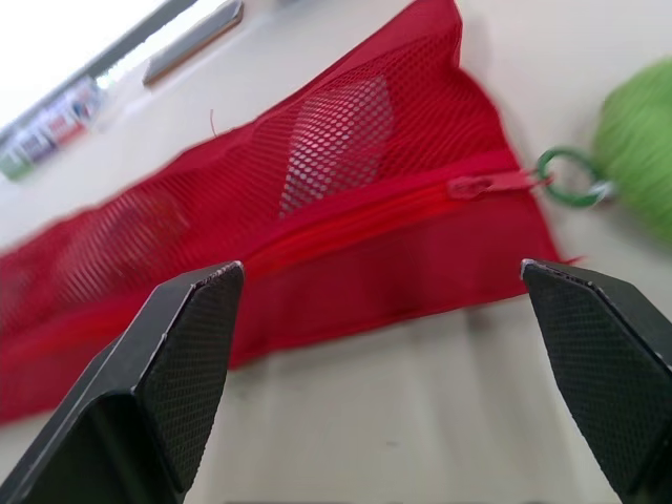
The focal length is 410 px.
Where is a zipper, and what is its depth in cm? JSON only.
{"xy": [322, 236], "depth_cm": 14.1}
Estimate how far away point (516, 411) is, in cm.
11.0
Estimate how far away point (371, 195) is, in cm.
13.7
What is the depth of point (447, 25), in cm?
19.8
